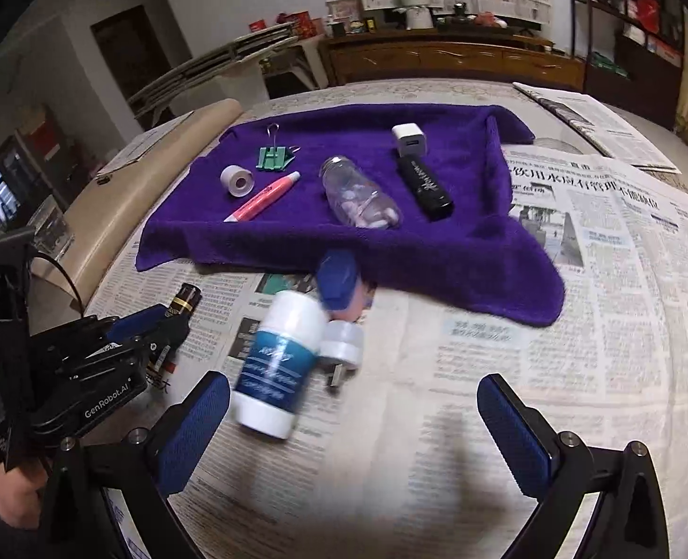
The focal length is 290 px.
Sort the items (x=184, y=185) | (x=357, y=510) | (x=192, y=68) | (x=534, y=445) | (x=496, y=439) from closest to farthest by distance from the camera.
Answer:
(x=534, y=445) → (x=496, y=439) → (x=357, y=510) → (x=184, y=185) → (x=192, y=68)

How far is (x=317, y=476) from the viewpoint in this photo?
12.6 cm

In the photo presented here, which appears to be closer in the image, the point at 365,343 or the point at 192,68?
the point at 365,343

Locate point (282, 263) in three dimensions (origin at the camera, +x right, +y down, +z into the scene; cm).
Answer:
(-4.4, -1.1, 20.3)

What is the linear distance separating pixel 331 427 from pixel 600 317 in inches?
7.11

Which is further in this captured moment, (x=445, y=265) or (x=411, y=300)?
(x=411, y=300)

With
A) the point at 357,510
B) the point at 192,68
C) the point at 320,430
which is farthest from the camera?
the point at 192,68

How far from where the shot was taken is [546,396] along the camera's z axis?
0.393 ft

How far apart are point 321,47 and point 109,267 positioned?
2045mm

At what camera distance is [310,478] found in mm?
126

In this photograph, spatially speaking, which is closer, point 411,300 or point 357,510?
point 357,510

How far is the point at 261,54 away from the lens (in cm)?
121.3

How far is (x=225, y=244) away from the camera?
21.2 centimetres

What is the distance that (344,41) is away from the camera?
149.6 cm

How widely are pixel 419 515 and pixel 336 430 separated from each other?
6.4 cm

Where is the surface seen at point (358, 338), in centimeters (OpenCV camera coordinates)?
(0.8, 3.2, 15.4)

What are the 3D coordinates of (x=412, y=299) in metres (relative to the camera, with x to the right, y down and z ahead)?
(0.042, 0.012, 0.175)

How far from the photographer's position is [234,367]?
0.575 feet

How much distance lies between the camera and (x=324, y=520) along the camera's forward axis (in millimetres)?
110

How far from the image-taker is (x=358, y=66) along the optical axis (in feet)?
5.373

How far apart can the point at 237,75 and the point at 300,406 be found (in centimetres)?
157.4

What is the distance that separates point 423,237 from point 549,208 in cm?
13.7

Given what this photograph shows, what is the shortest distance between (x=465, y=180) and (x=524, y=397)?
178 mm
